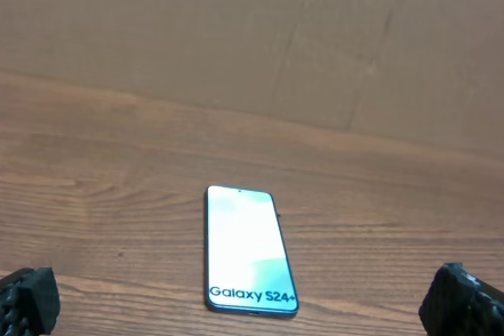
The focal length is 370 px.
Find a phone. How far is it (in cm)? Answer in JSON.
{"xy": [250, 282], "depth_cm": 30.7}
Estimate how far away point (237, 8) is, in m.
0.55
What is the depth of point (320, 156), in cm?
54.9
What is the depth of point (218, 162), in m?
0.47
